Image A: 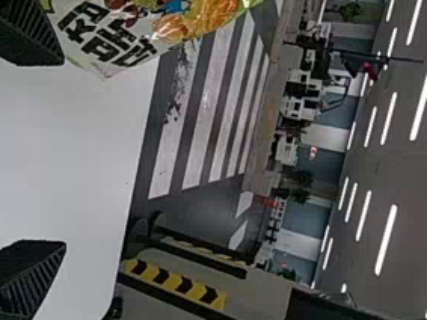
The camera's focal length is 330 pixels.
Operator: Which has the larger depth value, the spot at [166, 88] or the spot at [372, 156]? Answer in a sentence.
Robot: The spot at [372, 156] is the farther one.
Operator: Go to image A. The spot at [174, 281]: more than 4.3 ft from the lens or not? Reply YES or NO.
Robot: YES
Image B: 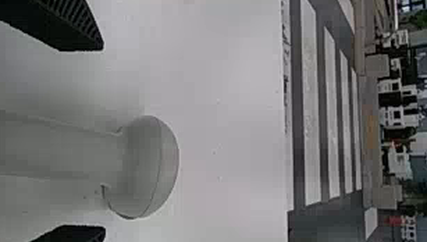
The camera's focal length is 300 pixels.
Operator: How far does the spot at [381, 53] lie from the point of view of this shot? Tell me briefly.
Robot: Looks like 21.1 ft.
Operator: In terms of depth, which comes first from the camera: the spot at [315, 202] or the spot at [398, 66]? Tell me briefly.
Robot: Closer: the spot at [315, 202]
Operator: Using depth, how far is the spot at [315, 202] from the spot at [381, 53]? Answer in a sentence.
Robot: It comes to 15.5 ft.
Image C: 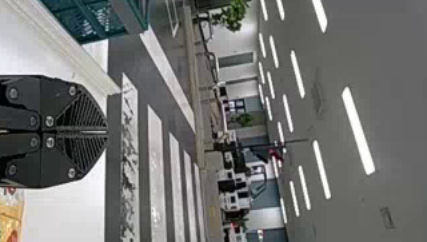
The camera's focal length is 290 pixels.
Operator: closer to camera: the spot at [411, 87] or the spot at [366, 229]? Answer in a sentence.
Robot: The spot at [411, 87] is in front.
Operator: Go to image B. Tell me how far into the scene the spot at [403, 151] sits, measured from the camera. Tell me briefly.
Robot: 25.9 ft from the camera.
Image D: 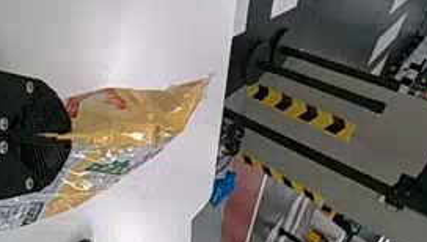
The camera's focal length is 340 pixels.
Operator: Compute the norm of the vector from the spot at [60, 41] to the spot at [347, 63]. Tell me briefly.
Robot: Close to 17.5 ft.
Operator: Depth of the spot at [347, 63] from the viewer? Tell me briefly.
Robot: Looks like 17.0 ft.
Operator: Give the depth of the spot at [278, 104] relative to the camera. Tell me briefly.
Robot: Around 8.2 ft.
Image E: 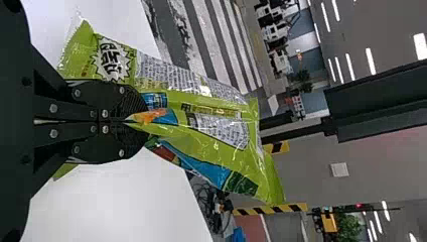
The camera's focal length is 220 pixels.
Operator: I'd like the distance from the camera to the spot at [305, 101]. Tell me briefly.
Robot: Roughly 45.6 ft from the viewpoint.
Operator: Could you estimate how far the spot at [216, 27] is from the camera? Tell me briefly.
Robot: Around 11.8 ft.
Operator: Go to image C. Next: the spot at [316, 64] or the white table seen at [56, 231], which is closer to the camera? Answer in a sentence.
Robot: That would be the white table seen at [56, 231].
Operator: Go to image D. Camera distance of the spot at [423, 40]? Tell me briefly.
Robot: Close to 38.4 ft.
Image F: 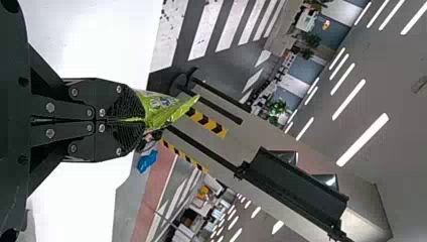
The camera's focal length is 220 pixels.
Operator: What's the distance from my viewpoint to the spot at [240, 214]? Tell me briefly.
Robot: About 34.9 ft from the camera.
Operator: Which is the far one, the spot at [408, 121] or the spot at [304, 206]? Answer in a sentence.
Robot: The spot at [408, 121] is more distant.
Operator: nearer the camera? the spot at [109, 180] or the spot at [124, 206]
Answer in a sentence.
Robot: The spot at [109, 180] is the nearer one.
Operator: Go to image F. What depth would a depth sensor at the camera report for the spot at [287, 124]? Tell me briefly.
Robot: Maybe 43.8 ft.
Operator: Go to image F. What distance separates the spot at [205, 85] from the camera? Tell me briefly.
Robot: 9.3 ft or so.
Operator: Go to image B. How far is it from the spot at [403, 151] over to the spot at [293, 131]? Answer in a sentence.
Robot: I get 22.3 ft.
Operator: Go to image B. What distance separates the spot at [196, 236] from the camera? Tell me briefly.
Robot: About 1.0 ft.
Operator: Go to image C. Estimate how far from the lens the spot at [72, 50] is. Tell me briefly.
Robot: About 1.8 ft from the camera.
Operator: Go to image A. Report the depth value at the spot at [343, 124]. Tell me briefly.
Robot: Roughly 47.4 ft from the viewpoint.
